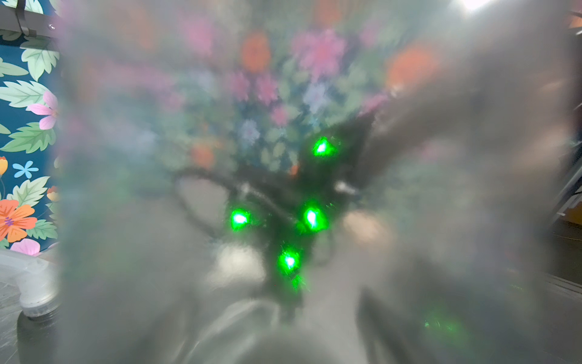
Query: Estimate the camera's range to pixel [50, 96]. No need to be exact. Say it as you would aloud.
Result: four hundred twenty-one millimetres
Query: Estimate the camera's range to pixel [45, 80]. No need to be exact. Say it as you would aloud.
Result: four hundred eleven millimetres
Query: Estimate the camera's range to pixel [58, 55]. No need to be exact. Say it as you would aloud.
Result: four hundred six millimetres
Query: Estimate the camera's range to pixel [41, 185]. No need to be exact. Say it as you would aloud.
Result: four hundred fifty-six millimetres
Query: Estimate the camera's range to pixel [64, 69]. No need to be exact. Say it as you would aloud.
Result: three hundred eighty-seven millimetres
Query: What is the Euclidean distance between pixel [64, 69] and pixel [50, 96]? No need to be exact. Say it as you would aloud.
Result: eighty-one millimetres
